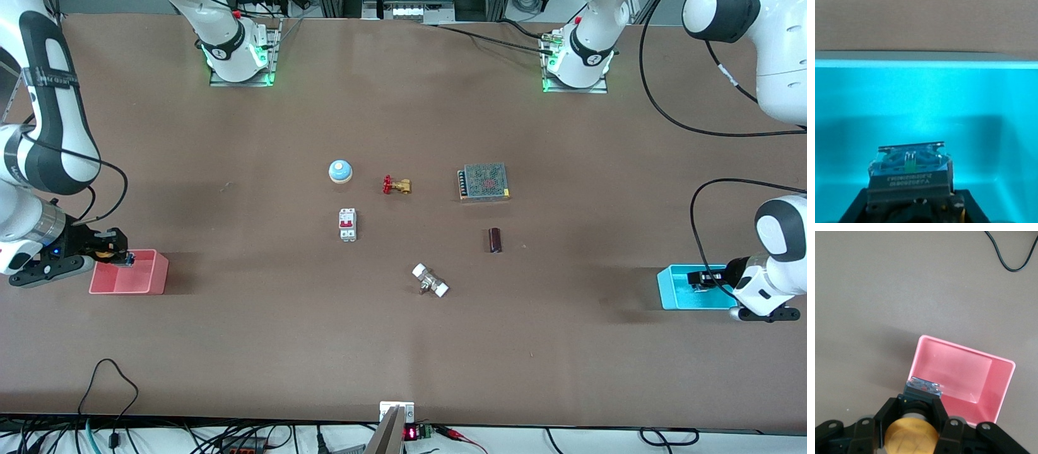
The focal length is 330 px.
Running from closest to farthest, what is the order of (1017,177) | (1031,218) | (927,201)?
(927,201) < (1031,218) < (1017,177)

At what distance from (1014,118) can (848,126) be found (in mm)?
107

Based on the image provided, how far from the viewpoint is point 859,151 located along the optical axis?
225 mm

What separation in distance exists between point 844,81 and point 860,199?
0.278ft

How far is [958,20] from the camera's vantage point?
198 millimetres

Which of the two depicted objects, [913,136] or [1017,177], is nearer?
[1017,177]

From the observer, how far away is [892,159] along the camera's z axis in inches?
5.98

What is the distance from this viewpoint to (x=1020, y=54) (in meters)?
0.20

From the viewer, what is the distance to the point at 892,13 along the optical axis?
0.645ft

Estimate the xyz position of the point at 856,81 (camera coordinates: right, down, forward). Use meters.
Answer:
(-0.044, -0.020, 0.209)

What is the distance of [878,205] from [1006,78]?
0.389 ft

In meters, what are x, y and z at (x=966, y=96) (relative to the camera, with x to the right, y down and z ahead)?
(0.026, -0.010, 0.212)

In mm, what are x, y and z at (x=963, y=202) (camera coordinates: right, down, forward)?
(16, 38, 142)

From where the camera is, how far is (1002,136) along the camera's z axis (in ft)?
0.72

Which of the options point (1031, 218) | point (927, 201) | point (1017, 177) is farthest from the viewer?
point (1017, 177)

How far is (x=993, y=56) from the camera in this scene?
6.64 inches

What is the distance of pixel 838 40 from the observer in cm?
20.2

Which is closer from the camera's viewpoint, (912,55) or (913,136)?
(912,55)

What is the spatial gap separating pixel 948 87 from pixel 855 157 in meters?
0.08

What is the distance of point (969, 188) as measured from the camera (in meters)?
0.23

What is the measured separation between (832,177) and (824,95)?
0.06 metres

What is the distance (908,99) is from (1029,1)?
0.321 feet

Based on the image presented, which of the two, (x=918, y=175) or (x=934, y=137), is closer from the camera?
(x=918, y=175)
